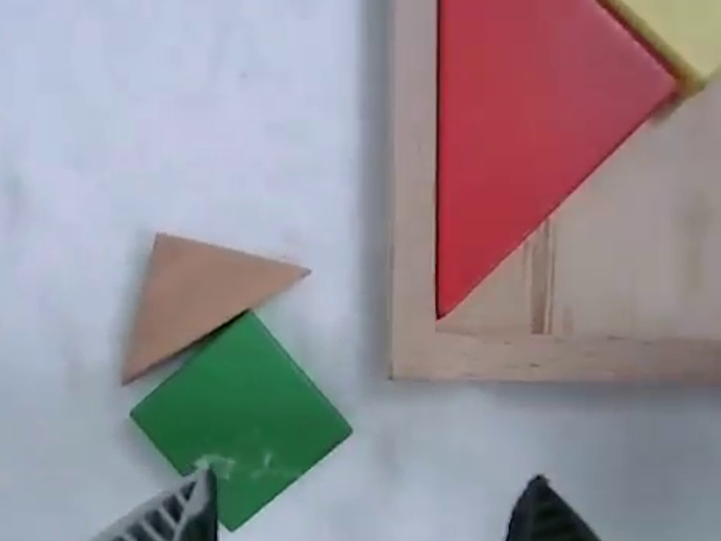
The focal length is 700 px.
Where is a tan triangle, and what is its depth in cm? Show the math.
Position in the image: (200, 292)
Edges: (161, 233), (216, 328)
Span in the image = sqrt((216 - 161)^2 + (328 - 233)^2) = 110 px
Actual span ≈ 2.3 cm
Distance from the camera = focal length * actual span / span in the image = 700 * 2.3 / 110 = 14.6 cm
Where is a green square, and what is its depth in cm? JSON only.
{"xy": [245, 413], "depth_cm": 14.9}
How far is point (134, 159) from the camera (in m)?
0.156
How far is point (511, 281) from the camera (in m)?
0.150
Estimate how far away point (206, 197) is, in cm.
15.5
